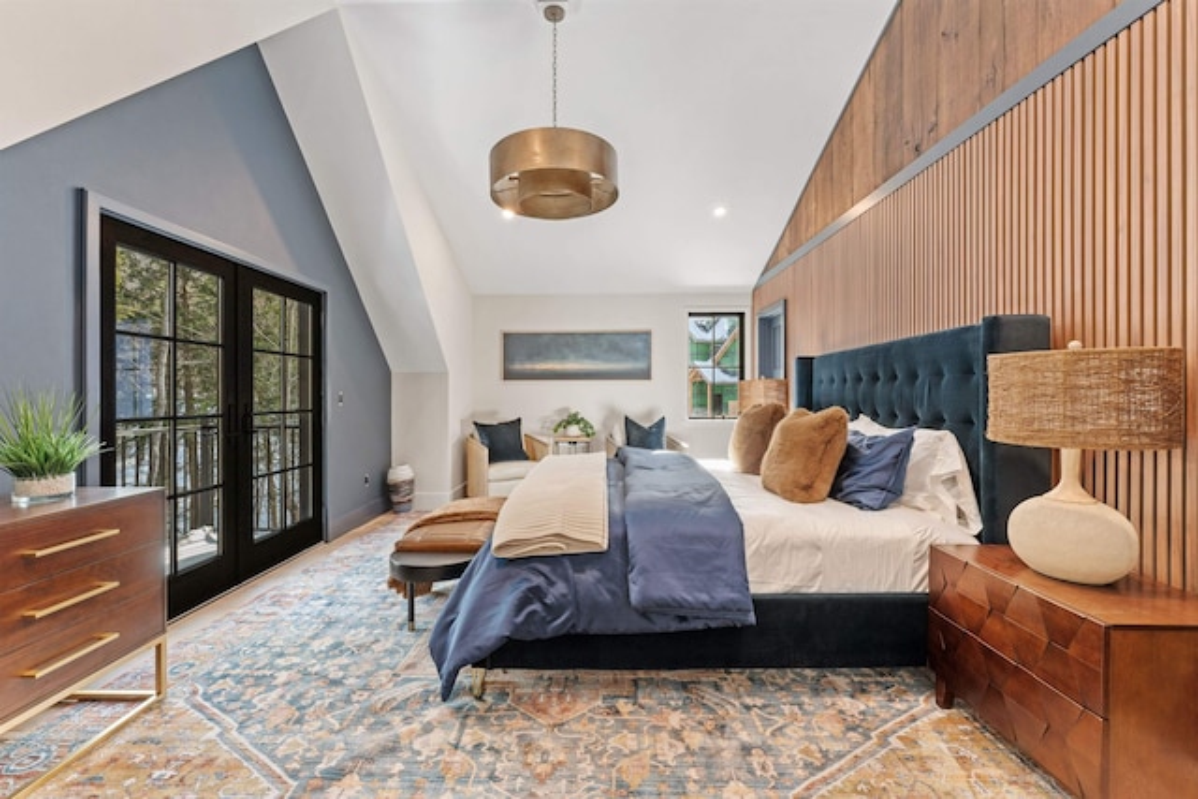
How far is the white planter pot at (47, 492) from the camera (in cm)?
162.9
